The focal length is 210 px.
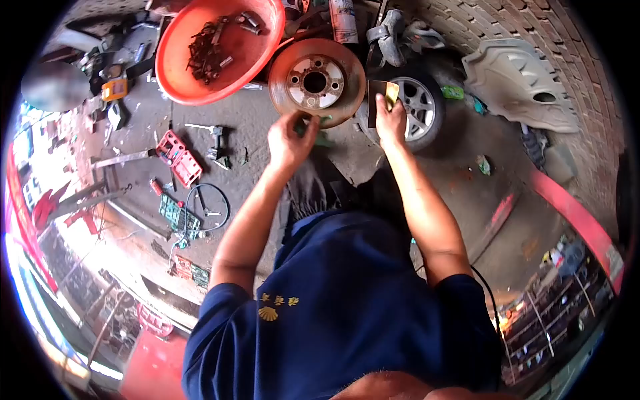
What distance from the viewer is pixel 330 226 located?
1.343 feet

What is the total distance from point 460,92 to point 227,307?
153.2cm

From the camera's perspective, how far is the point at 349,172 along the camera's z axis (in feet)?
4.593

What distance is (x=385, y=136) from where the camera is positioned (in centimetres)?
41.0

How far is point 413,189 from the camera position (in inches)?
15.09

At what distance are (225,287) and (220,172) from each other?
1.329 m

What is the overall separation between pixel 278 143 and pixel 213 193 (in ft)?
4.592

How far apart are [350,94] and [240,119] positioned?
3.418ft

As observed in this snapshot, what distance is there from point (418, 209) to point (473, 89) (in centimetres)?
117.2

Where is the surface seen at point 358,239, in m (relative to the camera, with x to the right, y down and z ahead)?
(0.069, 0.070, 0.350)

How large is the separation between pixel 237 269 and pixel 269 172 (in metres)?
0.215

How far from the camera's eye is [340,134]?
4.258 feet

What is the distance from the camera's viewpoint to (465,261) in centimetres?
29.7

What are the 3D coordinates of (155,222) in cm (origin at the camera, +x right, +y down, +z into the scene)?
(-185.3, 25.4, 176.6)

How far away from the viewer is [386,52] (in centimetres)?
39.1

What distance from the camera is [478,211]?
147.5cm

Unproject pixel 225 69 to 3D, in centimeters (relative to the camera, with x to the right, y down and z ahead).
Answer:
(-25.8, -36.1, 43.9)

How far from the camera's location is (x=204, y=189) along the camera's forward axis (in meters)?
1.530
